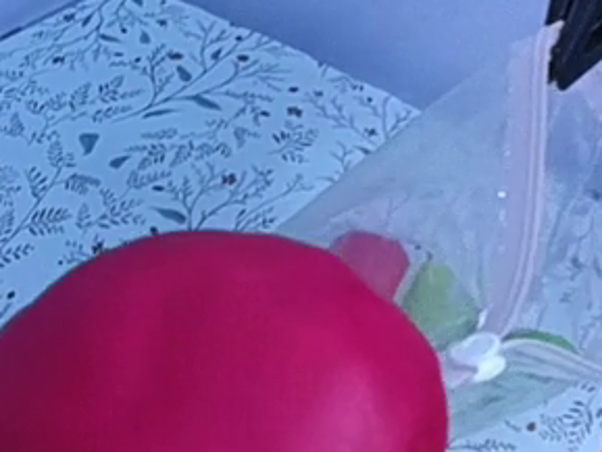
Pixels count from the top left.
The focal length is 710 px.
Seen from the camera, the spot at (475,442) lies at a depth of 47.6 centimetres.
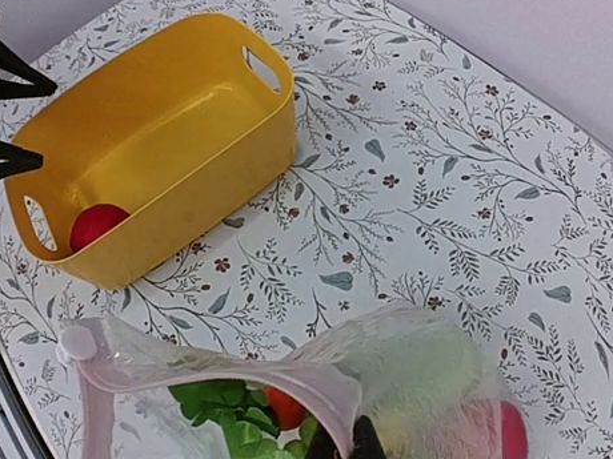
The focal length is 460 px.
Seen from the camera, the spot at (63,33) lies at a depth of 73.2 centimetres.
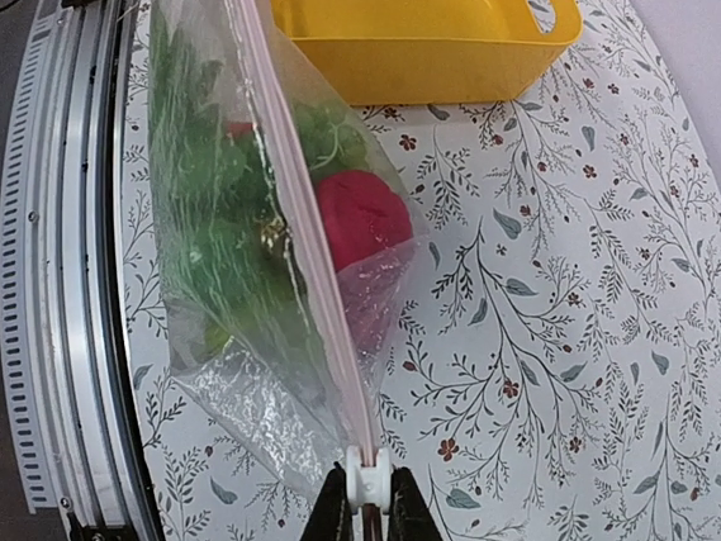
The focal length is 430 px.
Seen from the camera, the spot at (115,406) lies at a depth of 32.0 centimetres.
